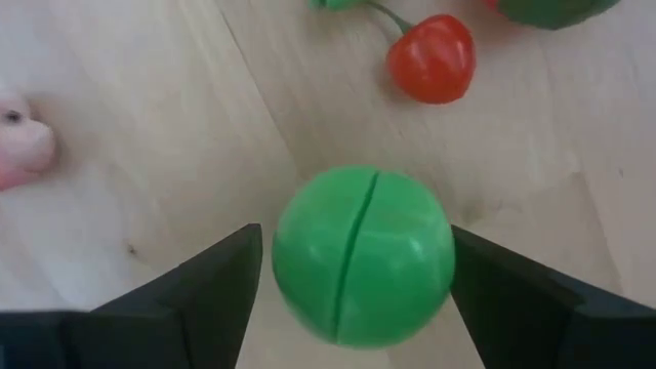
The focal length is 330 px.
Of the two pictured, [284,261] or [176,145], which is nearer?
[284,261]

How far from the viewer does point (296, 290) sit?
0.084m

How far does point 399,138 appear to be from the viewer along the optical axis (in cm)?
11.7

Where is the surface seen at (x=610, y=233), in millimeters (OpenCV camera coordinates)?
(109, 20, 126)

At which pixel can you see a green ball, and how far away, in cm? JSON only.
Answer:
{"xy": [361, 254], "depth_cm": 7.7}

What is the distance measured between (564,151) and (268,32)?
4.48 inches

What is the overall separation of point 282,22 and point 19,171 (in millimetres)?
92

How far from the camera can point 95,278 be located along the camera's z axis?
0.398 feet

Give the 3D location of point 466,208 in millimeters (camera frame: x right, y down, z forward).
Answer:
(52, 10, 122)

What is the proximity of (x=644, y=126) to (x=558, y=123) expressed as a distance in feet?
0.107

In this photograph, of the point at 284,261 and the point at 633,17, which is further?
the point at 633,17

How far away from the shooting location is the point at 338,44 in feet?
0.364

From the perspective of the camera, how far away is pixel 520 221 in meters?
0.124

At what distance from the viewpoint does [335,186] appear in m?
0.088

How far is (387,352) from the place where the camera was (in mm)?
130

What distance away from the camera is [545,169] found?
12.1cm

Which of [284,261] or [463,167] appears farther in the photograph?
[463,167]

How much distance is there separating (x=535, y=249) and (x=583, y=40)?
7.7cm
